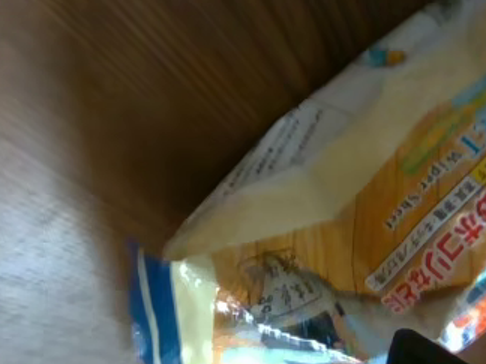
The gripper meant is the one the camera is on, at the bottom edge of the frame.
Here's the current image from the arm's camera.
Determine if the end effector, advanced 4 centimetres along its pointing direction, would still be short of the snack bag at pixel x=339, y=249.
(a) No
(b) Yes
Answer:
(b)
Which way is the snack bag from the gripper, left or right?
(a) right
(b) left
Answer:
(a)
